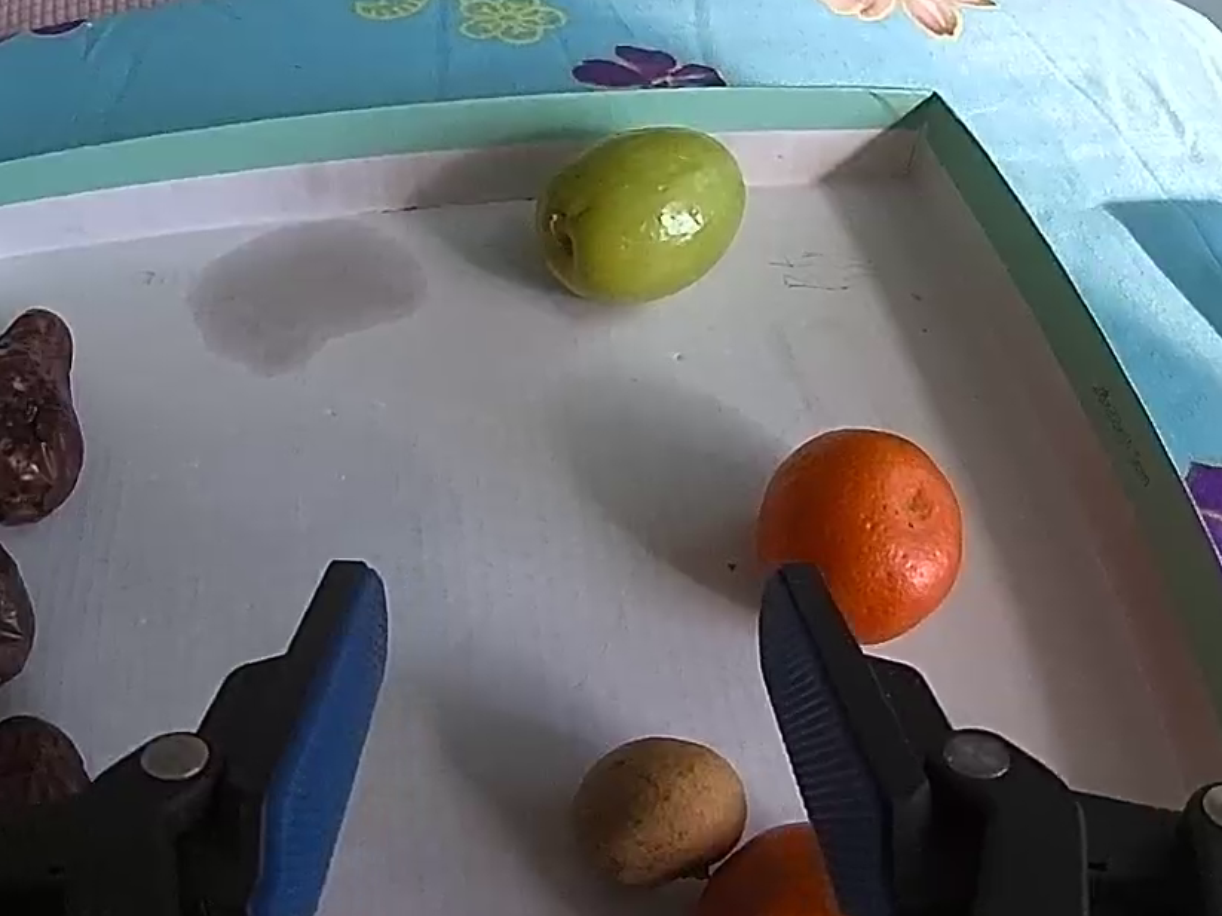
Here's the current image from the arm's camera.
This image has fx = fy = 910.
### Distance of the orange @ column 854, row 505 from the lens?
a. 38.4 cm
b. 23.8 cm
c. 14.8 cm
c.

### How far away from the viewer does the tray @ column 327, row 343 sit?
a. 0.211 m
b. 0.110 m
a.

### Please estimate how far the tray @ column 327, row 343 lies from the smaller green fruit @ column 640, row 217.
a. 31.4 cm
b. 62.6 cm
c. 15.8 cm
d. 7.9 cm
d.

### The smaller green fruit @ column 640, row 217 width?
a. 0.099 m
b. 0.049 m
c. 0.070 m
b.

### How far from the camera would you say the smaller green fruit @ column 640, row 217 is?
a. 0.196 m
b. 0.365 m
a.

